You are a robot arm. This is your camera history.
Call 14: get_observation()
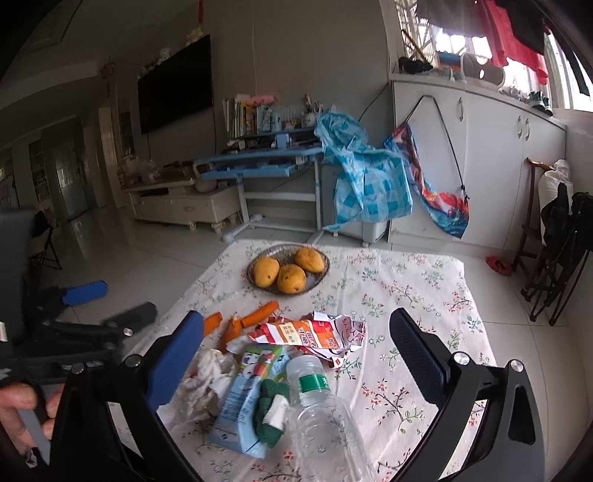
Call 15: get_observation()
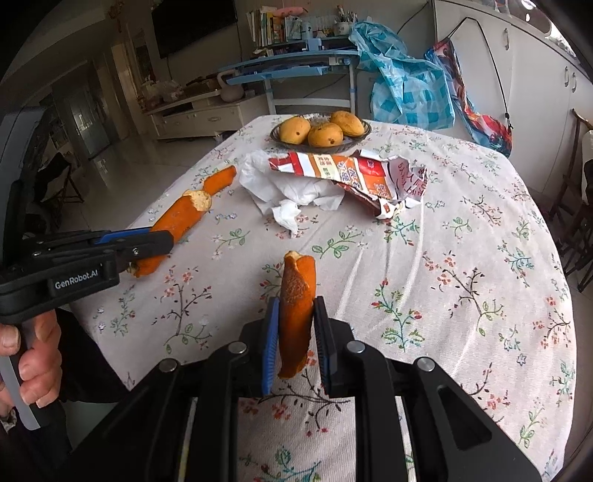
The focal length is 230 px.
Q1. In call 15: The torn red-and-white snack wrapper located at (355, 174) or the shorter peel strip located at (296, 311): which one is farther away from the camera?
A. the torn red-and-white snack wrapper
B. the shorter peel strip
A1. A. the torn red-and-white snack wrapper

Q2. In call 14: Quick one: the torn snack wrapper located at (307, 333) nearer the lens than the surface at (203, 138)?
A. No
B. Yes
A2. B. Yes

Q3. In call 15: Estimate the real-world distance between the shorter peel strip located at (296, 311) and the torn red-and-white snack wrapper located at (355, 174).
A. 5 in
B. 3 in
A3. A. 5 in

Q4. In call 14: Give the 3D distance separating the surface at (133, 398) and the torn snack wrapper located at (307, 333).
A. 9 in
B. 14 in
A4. A. 9 in

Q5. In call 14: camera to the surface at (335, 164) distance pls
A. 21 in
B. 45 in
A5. B. 45 in

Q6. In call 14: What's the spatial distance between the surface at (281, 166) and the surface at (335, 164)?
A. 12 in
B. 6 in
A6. A. 12 in

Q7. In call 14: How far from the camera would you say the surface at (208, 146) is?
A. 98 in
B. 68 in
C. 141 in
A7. B. 68 in

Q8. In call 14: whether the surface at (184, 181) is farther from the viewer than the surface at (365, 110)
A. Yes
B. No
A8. A. Yes

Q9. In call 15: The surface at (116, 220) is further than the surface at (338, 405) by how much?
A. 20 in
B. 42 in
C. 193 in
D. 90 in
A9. B. 42 in

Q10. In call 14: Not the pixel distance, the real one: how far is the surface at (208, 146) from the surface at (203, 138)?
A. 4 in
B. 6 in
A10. A. 4 in

